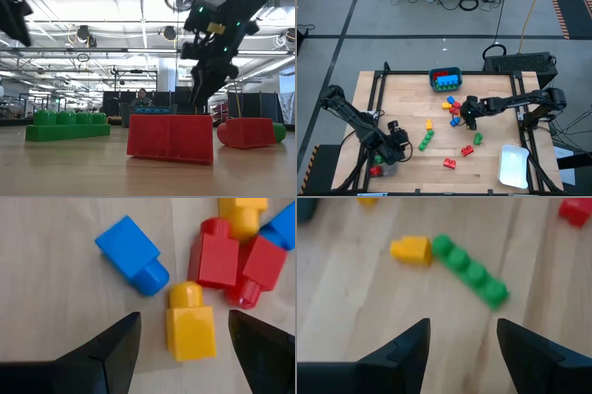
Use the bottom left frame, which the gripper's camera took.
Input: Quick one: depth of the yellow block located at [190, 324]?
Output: 14.2 cm.
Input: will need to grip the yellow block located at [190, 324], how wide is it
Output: 3.8 cm.
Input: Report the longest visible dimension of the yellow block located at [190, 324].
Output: 5.6 cm.
